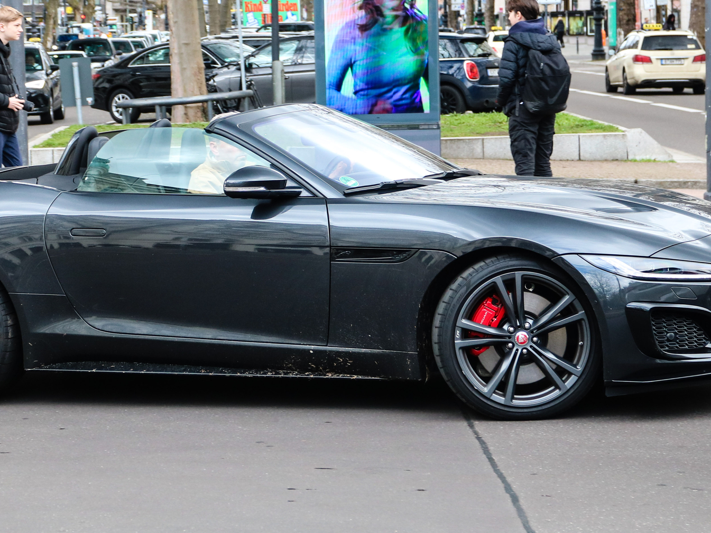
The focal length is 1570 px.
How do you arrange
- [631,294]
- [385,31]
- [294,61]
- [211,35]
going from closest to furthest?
[631,294], [385,31], [294,61], [211,35]

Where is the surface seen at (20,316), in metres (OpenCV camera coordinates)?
(-1.43, 0.21, 6.70)

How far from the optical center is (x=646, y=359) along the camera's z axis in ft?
20.0

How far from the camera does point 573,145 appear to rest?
60.7 feet

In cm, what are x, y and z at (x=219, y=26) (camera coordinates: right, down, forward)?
(-488, -862, 5603)

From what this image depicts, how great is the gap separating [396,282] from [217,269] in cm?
76

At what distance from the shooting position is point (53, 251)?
6645 millimetres

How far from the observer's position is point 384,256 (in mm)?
6273

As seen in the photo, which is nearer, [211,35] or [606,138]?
[606,138]

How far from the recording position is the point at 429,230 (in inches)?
246

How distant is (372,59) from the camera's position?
17100mm

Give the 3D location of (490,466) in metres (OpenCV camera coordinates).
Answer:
(0.47, 0.70, 5.59)

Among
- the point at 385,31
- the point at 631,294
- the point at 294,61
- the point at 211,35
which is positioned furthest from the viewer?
the point at 211,35

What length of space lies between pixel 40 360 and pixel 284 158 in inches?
53.9

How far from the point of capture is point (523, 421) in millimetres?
6273

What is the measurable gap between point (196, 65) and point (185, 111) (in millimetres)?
695

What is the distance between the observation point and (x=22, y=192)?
6.84 metres

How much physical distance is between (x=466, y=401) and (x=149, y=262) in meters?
1.43

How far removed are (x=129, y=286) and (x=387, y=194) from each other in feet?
3.77

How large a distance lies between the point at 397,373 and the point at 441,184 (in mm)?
950

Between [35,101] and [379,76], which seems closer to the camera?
[379,76]

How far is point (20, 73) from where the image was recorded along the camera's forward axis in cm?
1390
